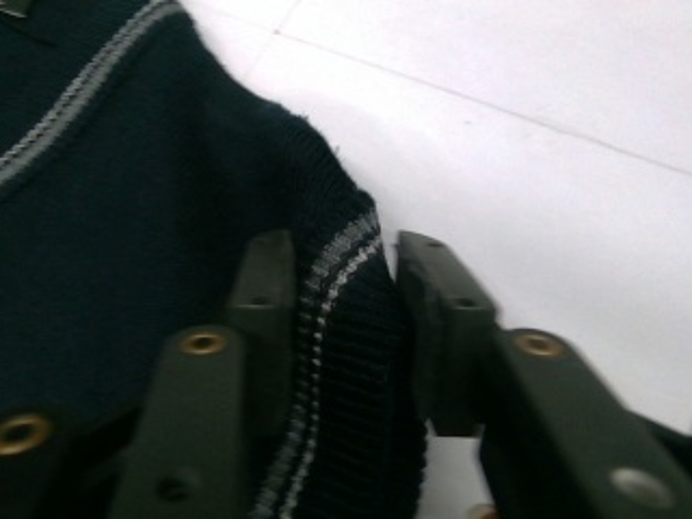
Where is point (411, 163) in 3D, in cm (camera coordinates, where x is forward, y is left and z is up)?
(13.4, -1.8, 2.7)

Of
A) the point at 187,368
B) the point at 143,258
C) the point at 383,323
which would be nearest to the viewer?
the point at 187,368

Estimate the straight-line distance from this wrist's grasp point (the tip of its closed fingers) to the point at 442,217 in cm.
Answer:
3.5

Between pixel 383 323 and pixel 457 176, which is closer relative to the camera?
pixel 383 323

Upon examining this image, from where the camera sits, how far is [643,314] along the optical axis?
0.394 ft

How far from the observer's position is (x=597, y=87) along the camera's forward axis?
150 millimetres

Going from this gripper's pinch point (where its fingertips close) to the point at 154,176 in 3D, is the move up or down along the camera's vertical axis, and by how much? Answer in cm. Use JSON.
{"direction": "up", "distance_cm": 3.0}

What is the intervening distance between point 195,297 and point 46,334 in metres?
0.036

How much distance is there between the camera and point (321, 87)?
0.144 meters

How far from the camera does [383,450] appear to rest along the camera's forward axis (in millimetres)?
87

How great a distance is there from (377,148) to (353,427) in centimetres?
8.0

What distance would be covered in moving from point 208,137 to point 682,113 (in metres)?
0.139

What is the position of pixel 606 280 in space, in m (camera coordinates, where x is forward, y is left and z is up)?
(0.123, -0.065, -0.005)

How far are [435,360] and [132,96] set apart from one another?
117mm

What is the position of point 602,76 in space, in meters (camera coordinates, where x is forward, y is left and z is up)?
(0.152, -0.079, 0.057)

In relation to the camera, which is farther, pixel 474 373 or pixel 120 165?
pixel 120 165

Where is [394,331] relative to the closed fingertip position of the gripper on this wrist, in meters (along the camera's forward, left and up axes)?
(-0.022, -0.010, -0.007)

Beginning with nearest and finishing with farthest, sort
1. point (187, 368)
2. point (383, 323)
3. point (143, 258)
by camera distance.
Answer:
point (187, 368), point (383, 323), point (143, 258)

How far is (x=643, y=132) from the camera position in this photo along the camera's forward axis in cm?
14.4

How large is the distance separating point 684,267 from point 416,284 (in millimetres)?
82

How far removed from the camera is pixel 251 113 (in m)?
0.127

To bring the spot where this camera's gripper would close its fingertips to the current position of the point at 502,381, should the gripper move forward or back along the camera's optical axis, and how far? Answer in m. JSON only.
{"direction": "back", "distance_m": 0.044}

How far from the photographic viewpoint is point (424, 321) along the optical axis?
0.274 ft

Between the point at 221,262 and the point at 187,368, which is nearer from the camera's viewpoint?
the point at 187,368

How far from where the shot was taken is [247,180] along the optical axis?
0.119 m

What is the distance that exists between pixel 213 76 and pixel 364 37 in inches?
2.02

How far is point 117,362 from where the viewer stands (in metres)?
0.106
